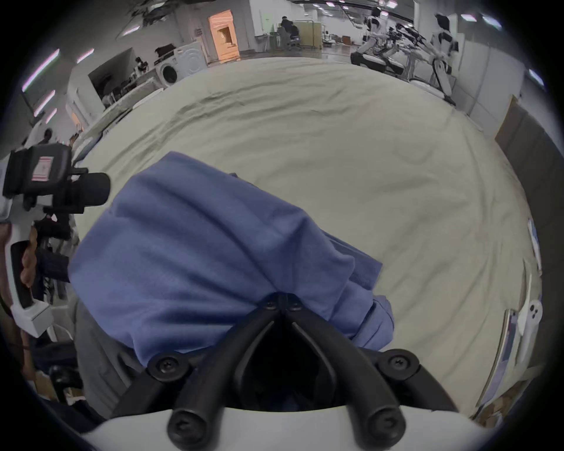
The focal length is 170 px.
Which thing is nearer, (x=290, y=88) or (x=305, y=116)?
(x=305, y=116)

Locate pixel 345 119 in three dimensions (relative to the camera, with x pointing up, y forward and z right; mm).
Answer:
(160, 206, 95)

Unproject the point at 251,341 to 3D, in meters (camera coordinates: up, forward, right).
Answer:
(-0.056, 0.068, -0.015)

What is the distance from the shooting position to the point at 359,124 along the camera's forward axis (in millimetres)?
199

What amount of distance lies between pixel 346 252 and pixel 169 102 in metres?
0.653

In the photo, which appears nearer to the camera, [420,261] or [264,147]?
[420,261]

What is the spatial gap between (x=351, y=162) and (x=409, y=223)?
0.087 metres

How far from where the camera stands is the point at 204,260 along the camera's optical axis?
11.1 centimetres

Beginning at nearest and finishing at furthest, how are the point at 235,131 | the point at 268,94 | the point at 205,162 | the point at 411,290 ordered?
the point at 411,290 < the point at 205,162 < the point at 235,131 < the point at 268,94

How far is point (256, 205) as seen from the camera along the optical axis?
0.123m

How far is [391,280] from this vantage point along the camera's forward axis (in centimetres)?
10.6

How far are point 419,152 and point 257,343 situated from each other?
0.283 m

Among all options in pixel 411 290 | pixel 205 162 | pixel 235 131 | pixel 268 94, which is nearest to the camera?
pixel 411 290

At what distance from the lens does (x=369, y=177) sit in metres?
0.151

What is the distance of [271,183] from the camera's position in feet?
0.501

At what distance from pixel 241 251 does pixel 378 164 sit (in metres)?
0.167

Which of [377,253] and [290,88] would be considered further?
[290,88]

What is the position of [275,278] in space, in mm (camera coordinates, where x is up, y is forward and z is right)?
(-37, 113, -5)

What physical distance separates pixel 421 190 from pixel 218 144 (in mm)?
252

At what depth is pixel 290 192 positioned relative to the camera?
14.6 centimetres

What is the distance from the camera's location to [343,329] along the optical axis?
9.2 centimetres

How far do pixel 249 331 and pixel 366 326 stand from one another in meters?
0.076

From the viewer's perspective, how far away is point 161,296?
0.096 metres
